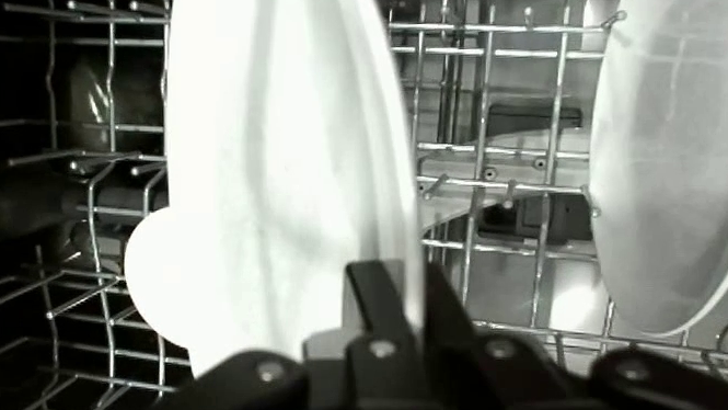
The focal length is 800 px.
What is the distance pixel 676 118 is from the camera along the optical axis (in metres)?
0.38

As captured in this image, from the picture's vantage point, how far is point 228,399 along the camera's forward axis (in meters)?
0.11

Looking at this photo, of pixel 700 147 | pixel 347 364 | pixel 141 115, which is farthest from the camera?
pixel 141 115

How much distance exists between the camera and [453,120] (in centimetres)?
52.2

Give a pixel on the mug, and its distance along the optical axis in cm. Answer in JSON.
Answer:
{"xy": [153, 277], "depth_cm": 41.7}

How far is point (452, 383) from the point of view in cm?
14.4

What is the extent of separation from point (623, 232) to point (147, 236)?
0.786 ft

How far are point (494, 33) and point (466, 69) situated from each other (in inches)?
1.57

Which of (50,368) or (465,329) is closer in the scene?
(465,329)

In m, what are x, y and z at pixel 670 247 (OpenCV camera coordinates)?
(0.132, 0.019, 0.372)

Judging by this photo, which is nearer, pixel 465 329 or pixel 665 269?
pixel 465 329

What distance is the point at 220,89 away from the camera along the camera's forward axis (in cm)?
25.3

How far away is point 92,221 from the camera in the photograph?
530mm

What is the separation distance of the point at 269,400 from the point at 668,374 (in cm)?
5.9

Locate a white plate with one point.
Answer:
(273, 86)

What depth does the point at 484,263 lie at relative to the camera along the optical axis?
20.47 inches

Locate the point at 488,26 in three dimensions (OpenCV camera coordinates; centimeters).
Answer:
(7.3, -10.6, 50.0)

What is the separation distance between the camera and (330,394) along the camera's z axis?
0.12 meters

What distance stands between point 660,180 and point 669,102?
35 millimetres
